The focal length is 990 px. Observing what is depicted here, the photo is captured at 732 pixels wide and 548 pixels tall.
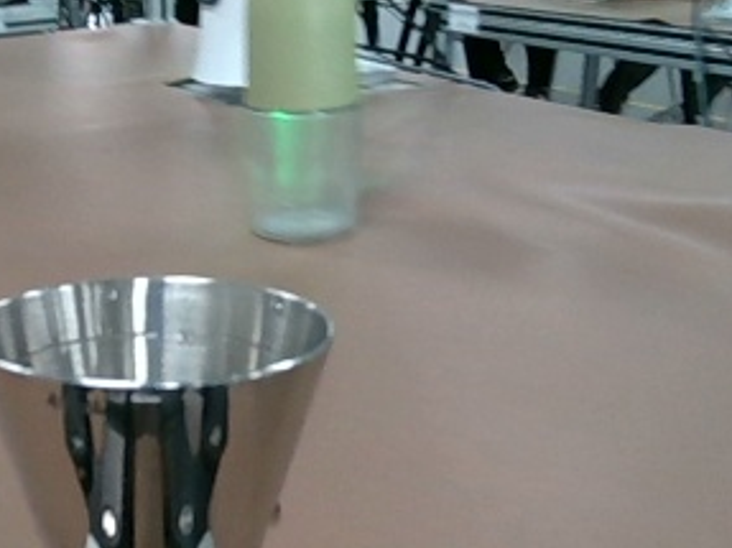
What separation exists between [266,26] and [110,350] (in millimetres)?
467

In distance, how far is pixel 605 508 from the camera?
36.2cm

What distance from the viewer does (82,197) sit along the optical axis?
73.0cm

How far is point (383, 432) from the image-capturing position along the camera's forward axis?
0.41 metres

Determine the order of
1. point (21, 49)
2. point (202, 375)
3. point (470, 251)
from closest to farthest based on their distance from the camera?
point (202, 375) < point (470, 251) < point (21, 49)

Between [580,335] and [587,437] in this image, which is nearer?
[587,437]

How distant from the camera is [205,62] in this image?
1.11 m

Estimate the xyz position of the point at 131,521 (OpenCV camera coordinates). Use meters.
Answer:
(-0.028, 0.030, 0.116)

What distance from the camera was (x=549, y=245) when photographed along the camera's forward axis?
62.7 centimetres

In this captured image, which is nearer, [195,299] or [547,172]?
[195,299]

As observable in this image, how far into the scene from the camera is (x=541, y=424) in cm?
41.9

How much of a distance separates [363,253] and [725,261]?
20.8 centimetres

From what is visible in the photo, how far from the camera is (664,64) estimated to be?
5.631 feet

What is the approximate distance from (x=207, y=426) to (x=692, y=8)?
1.90 m

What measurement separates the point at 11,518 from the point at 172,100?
31.03 inches

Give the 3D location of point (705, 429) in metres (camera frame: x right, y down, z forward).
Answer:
(0.135, 0.063, 0.419)

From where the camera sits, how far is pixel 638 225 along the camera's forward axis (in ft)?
2.18
